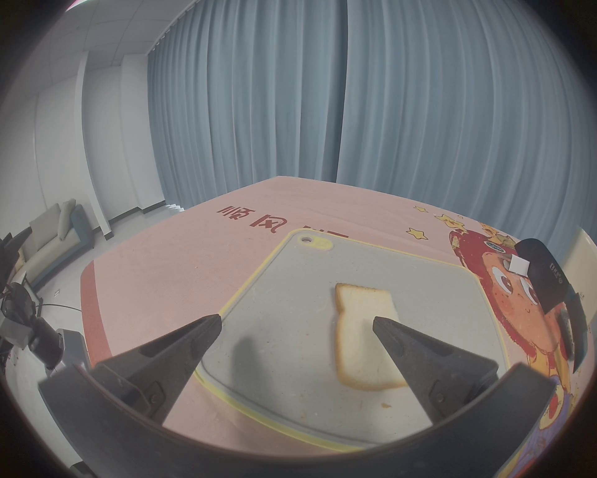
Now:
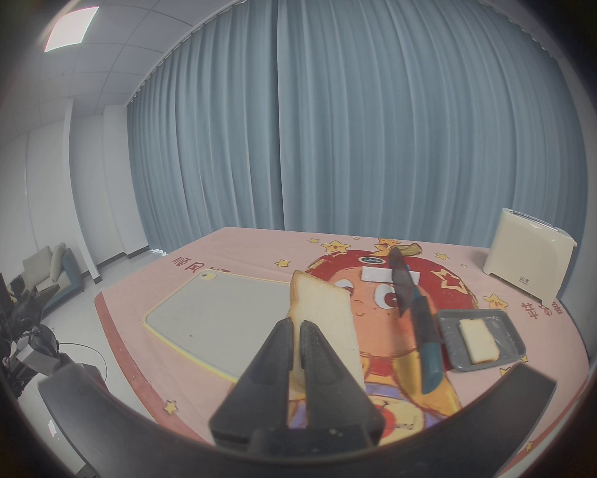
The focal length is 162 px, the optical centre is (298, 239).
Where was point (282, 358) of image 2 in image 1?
on the gripper
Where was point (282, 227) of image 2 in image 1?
hidden
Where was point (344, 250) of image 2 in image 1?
[463, 228]
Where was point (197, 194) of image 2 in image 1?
[227, 144]
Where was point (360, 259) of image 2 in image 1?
[486, 243]
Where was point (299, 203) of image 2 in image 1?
[357, 164]
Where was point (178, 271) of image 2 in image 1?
[239, 228]
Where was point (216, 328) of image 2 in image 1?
hidden
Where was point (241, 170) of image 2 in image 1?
[287, 117]
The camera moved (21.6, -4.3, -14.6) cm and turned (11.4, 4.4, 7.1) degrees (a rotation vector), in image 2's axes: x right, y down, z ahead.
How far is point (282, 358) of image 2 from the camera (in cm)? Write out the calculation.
Same point in image 1: it moves with the camera, so can't triangulate
Depth by eye: about 5.9 cm
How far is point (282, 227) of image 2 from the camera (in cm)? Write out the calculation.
Same point in image 1: hidden, so can't triangulate
Depth by eye: about 119.7 cm
